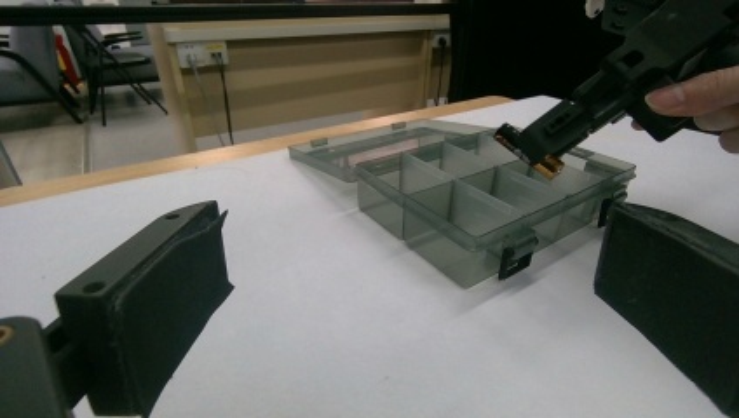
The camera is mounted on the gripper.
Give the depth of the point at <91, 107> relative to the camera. 298.4 centimetres
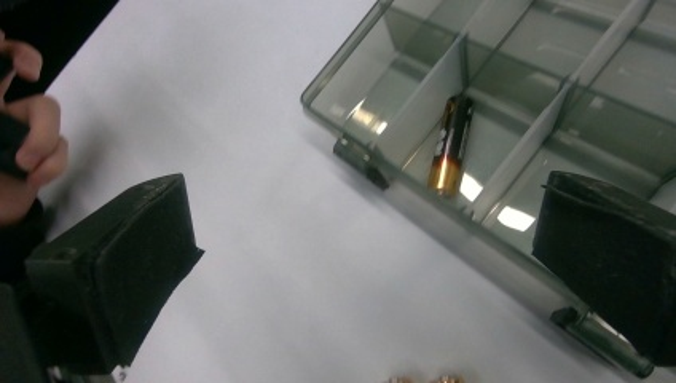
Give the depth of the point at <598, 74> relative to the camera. 16.3 centimetres
